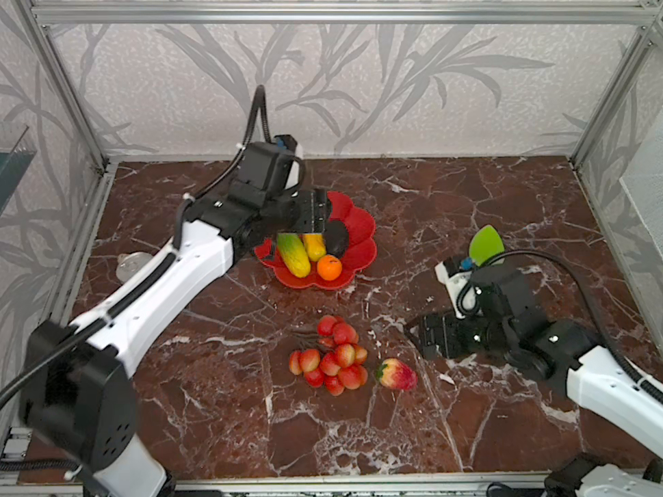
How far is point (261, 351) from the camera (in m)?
0.928
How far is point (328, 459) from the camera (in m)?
0.813
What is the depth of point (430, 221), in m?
1.118
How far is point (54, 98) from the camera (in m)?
1.078
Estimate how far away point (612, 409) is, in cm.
53.1
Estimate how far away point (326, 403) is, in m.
0.869
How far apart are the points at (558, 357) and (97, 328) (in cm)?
48.9
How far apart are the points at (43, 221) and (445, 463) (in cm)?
89.7
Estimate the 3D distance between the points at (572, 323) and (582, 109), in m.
0.748
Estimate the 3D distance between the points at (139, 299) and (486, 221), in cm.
83.4
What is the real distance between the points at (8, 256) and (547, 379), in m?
0.908
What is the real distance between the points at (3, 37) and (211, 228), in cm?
65.2
